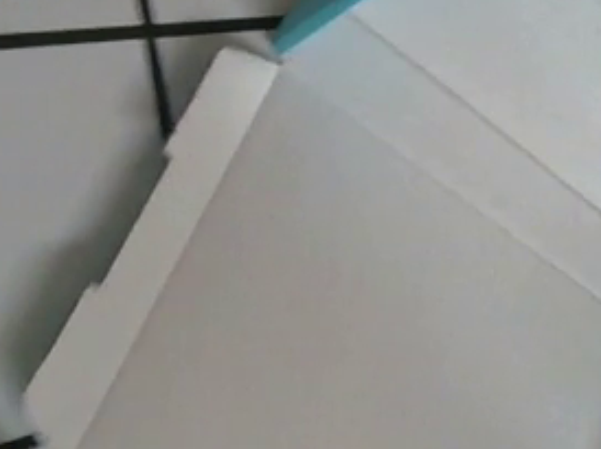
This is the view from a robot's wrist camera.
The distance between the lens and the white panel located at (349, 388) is 26.8 cm.
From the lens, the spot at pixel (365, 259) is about 27.3 cm away.
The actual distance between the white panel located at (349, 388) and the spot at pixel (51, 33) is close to 13.4 cm.
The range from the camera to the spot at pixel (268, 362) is 25.6 cm.
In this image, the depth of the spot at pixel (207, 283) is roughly 24.7 cm.
